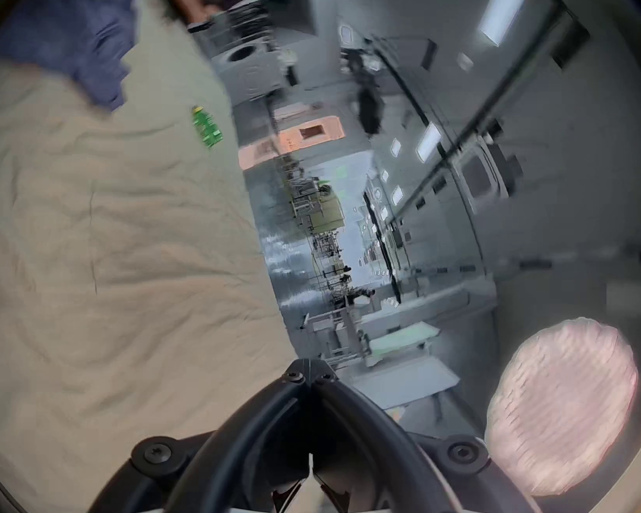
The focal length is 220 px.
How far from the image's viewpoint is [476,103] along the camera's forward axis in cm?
291.4

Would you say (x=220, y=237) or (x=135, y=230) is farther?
(x=220, y=237)

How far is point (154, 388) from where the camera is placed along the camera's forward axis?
10.18 inches

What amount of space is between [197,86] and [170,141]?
20.86 inches

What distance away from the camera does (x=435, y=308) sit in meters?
5.315

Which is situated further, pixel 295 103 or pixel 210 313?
pixel 295 103

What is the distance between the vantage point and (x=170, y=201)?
0.474 meters

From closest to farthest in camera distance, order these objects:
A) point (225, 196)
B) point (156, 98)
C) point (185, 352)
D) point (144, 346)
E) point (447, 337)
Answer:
point (144, 346)
point (185, 352)
point (156, 98)
point (225, 196)
point (447, 337)

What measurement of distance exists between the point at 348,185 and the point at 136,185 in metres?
7.354

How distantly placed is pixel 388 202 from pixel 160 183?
7.662m

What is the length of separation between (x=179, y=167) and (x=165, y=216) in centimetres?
20.2

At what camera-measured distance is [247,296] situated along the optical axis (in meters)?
0.841

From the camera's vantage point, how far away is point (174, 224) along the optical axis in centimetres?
47.4

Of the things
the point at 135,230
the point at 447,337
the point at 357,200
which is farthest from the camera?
the point at 357,200

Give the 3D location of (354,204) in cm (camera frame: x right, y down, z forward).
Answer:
(120.0, -181.5, 760.0)

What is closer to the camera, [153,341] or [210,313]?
[153,341]

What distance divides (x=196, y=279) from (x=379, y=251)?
717.6 centimetres

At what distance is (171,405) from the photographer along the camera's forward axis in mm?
274

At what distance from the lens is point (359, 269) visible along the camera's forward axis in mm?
7322

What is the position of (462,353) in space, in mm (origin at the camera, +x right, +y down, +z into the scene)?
(3781, 2509, 4737)

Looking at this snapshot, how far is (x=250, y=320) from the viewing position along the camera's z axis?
78.7 centimetres

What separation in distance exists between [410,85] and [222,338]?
7109mm

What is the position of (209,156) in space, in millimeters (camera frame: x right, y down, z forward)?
(-459, -425, 798)
